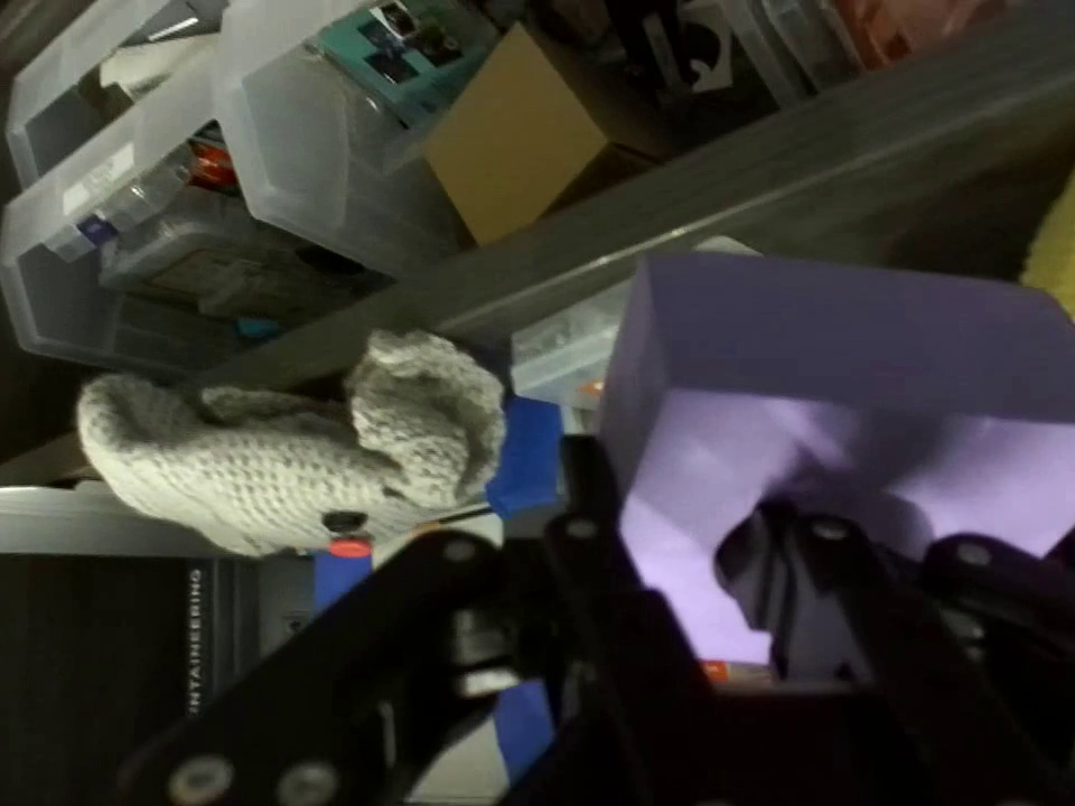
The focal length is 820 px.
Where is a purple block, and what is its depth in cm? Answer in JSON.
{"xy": [900, 399], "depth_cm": 12.1}
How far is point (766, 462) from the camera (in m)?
0.129
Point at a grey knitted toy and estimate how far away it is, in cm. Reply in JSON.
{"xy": [273, 468], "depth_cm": 30.3}
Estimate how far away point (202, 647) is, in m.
0.631
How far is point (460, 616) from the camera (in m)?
0.112
